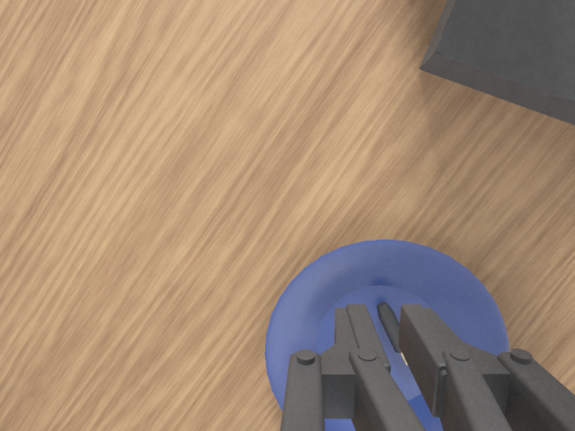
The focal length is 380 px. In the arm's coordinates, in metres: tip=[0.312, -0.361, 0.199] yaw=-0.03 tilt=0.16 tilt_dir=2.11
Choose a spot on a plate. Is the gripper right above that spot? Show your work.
Plate: at (373, 285)
Where the gripper would land: (355, 254)
Offset right in the picture ≈ 0.013 m
Offset up in the picture ≈ -0.023 m
Picture right, in the arm's axes = (cos(yaw), sin(yaw)) = (cos(-0.03), sin(-0.03)) = (1.000, -0.030)
Picture up, in the arm's axes = (-sin(yaw), cos(yaw)) = (0.030, 1.000)
Move = offset right × picture right + offset up × picture up = 0.013 × (1.000, -0.030) + (-0.023) × (0.030, 1.000) = (0.012, -0.023) m
Target = tip + move = (0.312, -0.361) + (0.012, -0.023) = (0.324, -0.384) m
Length of the move = √(0.012² + (-0.023)²) = 0.026 m
Lined up (within 0.02 m)? 0.026 ≥ 0.02, so no
